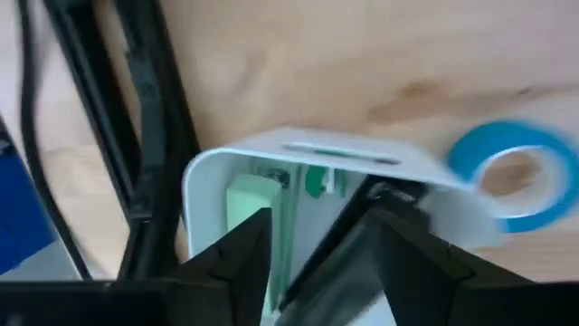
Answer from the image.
Query: how far left or right do the fingers have to go to be in line with the pale green stapler seen at <250, 204>
In cm, please. Answer in JSON. Positive means right.
Result: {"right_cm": -3.6}
Query: How far does the camera sit from the pale green stapler seen at <250, 204>? In cm, please. Answer in JSON.
Result: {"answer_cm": 18.1}
